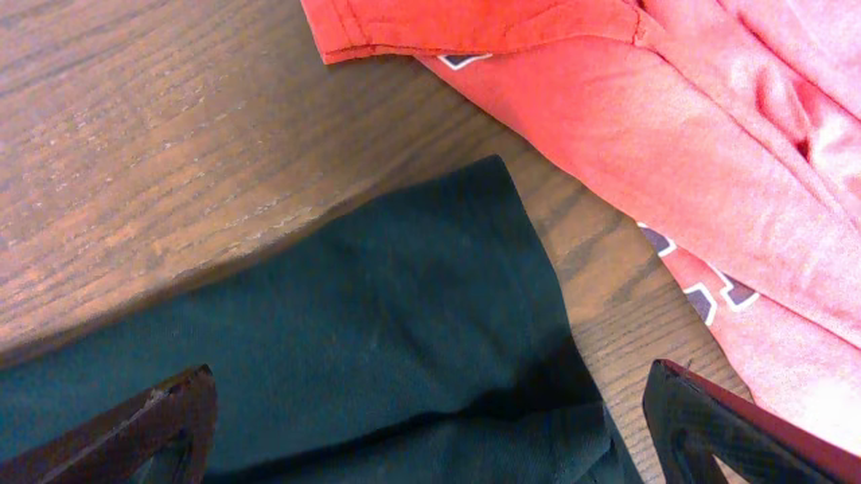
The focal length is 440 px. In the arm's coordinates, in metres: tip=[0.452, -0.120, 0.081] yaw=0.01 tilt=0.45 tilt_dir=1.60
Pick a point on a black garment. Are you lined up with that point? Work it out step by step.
Black garment: at (384, 343)
Spot straight below the gripper: (429, 331)
Gap right in the picture ≈ -0.018 m
Gap up in the picture ≈ -0.006 m
Picture right, in the arm's axes = (cos(yaw), sin(yaw)) = (cos(0.01), sin(0.01)) = (1.000, 0.010)
Picture up, in the arm's axes = (-sin(yaw), cos(yaw)) = (-0.010, 1.000)
Move = gap right * picture right + gap up * picture up = -0.018 * (1.000, 0.010) + (-0.006) * (-0.010, 1.000) = (-0.018, -0.006) m
Target = tip + move = (0.452, -0.120) + (-0.018, -0.006) = (0.434, -0.126) m
Distance to move = sqrt((-0.018)^2 + (-0.006)^2) = 0.019 m
Lined up (within 0.02 m)? 0.019 < 0.02, so yes
